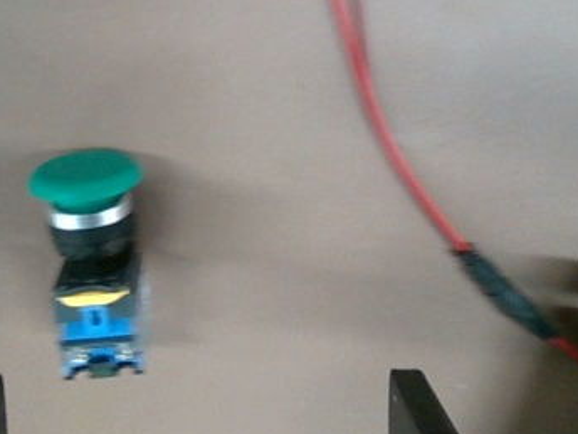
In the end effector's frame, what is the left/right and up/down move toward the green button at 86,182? Go 4.2cm to the left and 4.3cm up.
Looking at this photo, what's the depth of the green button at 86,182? It's roughly 21.8cm from the lens.
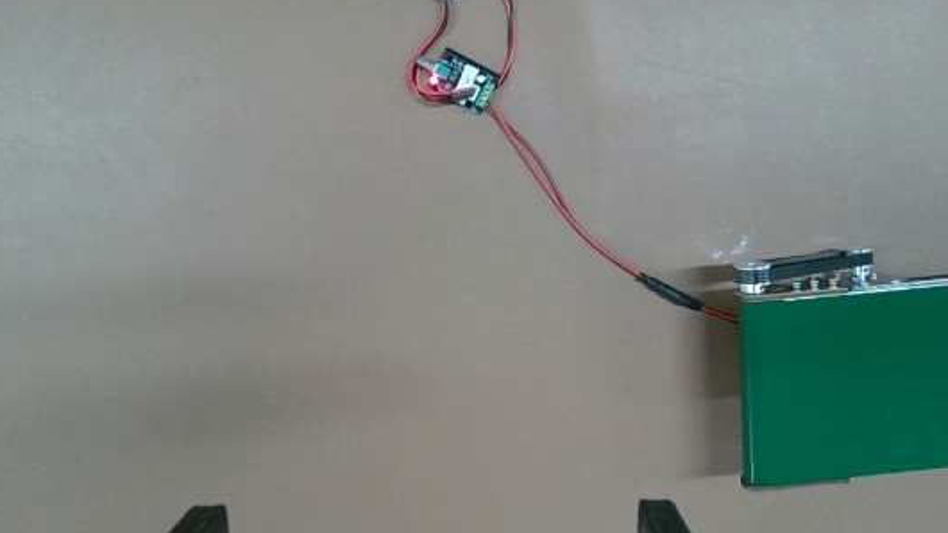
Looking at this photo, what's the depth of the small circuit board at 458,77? It's roughly 55.0cm from the lens.
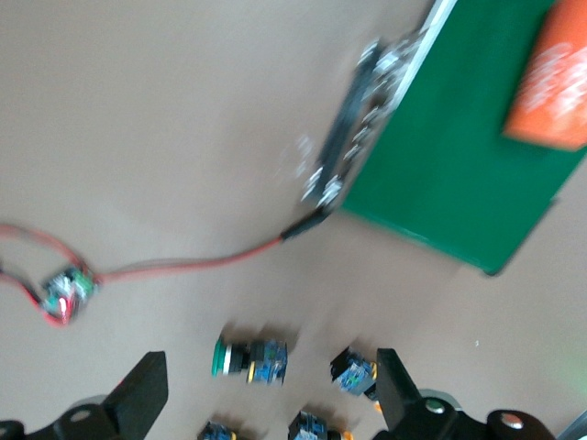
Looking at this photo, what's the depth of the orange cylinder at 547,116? It's roughly 22.3cm from the lens.
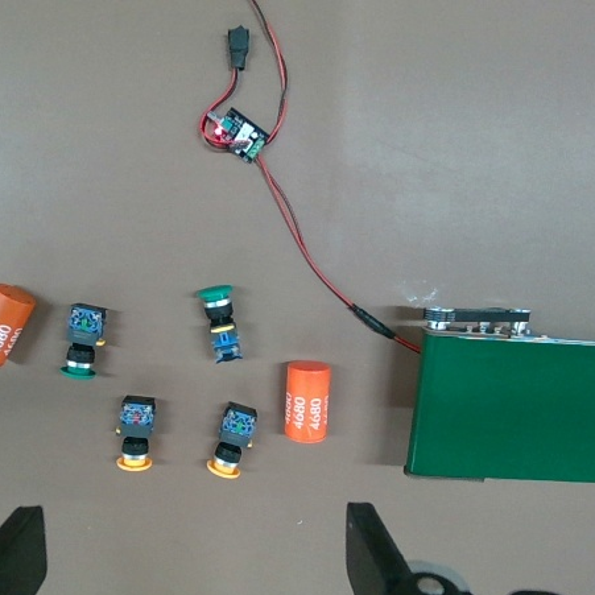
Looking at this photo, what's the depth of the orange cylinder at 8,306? It's roughly 52.0cm from the lens.
